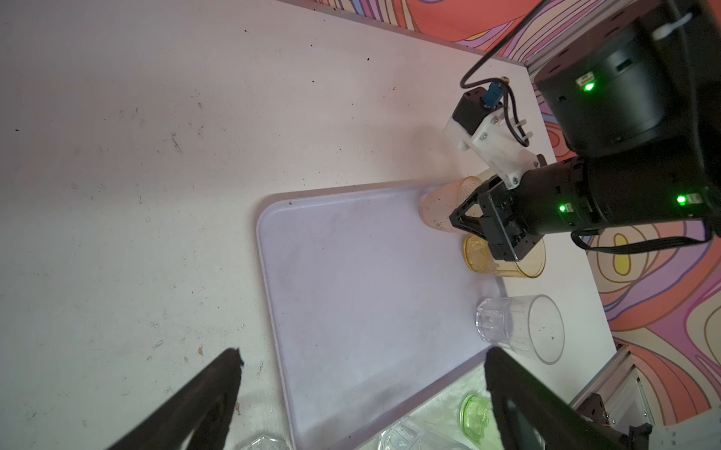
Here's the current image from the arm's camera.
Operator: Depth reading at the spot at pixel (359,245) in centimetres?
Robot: Around 33.7 cm.
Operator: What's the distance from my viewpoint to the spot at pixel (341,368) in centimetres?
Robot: Maybe 29.4 cm.
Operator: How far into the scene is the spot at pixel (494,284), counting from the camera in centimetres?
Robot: The spot at pixel (494,284) sits about 44.3 cm away.
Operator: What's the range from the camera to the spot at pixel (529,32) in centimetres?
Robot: Estimated at 60.4 cm.
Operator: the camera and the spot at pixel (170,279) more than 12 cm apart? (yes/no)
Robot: Yes.
